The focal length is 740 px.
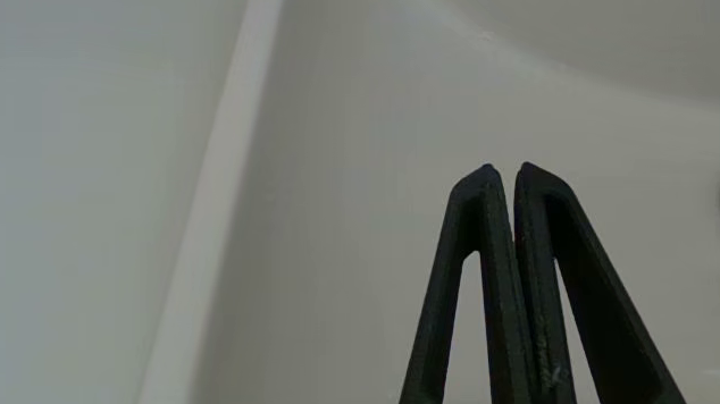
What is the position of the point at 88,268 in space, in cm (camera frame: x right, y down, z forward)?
(-11.7, 3.0, 33.4)

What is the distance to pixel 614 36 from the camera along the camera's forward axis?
1.473 feet

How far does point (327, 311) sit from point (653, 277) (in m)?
0.187

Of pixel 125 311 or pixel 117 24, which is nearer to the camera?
pixel 125 311

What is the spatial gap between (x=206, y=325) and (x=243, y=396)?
2.17 inches

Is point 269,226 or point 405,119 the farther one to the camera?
point 405,119

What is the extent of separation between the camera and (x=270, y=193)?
29.6cm

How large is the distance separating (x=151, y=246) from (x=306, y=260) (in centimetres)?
7.0

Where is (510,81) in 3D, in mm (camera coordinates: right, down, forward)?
(96, -76, 459)

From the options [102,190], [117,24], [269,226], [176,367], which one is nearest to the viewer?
[176,367]

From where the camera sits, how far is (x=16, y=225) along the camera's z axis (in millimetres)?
345

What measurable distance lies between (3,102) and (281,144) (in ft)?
0.525

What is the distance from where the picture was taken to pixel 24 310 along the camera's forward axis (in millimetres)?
324

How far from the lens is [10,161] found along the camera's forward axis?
14.28 inches

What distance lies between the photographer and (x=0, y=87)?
0.385 metres

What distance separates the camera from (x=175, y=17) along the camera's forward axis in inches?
16.28

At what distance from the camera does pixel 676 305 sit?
1.262 ft

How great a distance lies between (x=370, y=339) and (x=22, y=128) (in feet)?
0.643

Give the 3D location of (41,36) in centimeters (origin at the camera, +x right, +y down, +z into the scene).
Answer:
(-16.4, -8.5, 40.3)

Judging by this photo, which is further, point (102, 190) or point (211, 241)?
point (102, 190)

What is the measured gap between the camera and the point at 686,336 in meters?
0.374

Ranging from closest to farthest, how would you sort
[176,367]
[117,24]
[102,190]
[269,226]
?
[176,367] < [269,226] < [102,190] < [117,24]

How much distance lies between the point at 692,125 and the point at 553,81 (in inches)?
3.77
